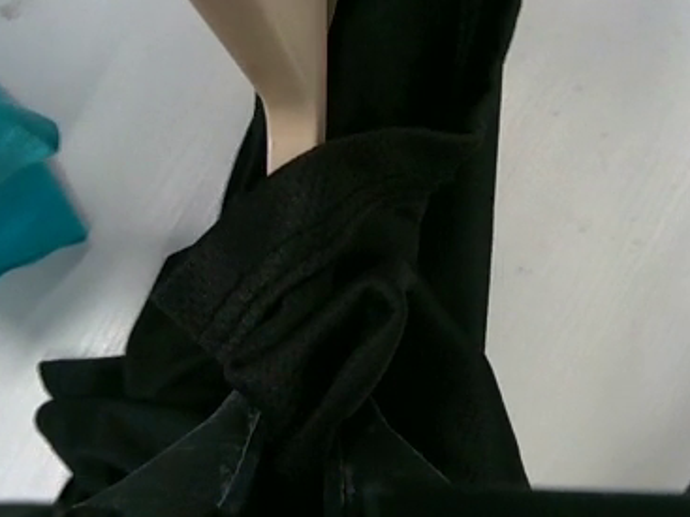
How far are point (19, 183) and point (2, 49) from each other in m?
0.09

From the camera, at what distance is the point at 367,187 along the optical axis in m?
0.12

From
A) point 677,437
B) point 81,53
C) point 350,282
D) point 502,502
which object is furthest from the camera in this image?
point 81,53

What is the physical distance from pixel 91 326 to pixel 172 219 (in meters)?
0.07

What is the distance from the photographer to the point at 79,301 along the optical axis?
39.5 cm

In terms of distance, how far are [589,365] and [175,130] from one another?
247 mm

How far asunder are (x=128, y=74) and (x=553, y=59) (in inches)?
8.93

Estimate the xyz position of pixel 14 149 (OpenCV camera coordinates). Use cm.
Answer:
(-9.6, -3.1, 21.1)

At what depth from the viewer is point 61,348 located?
1.290ft

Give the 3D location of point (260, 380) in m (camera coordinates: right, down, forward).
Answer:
(-0.012, 0.018, 0.106)

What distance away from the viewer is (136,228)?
1.300ft

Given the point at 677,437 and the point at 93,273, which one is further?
the point at 93,273

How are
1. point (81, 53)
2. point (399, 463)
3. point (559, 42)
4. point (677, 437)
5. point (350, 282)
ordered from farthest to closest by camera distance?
point (81, 53)
point (559, 42)
point (677, 437)
point (350, 282)
point (399, 463)

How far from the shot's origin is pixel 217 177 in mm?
394

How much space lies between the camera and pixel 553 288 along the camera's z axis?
1.207 feet

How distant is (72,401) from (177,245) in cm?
9.8

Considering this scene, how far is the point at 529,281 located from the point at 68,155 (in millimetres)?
257

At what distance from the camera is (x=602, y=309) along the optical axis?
0.36 m

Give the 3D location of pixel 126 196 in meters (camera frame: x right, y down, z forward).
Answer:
(-0.118, -0.033, 0.399)

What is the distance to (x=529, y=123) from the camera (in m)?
0.38

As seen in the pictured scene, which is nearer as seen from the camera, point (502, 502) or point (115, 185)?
point (502, 502)

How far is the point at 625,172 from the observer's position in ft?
1.22

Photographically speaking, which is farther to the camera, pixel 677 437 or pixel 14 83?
pixel 14 83
